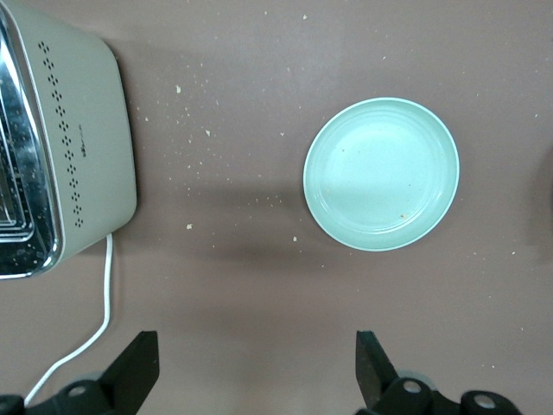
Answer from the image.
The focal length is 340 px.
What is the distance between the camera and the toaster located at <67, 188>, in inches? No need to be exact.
About 12 in.
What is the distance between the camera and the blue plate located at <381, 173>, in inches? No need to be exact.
About 18 in.
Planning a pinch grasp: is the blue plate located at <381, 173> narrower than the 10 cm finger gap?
No.
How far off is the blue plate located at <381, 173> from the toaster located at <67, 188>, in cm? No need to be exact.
About 36 cm.
